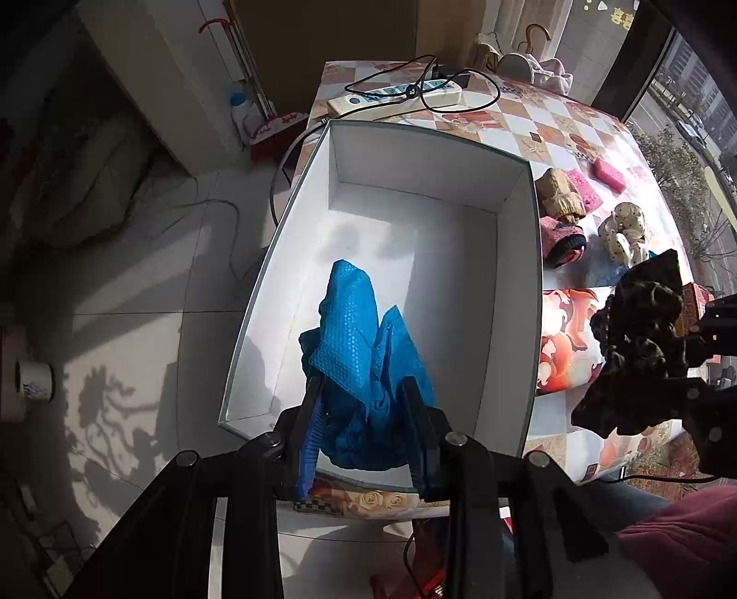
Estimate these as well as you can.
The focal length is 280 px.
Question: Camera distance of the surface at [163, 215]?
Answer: About 102.2 centimeters.

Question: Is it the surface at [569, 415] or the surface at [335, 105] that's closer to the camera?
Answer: the surface at [569, 415]

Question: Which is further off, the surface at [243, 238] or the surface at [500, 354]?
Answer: It's the surface at [243, 238].

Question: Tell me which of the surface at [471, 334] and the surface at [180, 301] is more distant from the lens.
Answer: Looks like the surface at [180, 301].

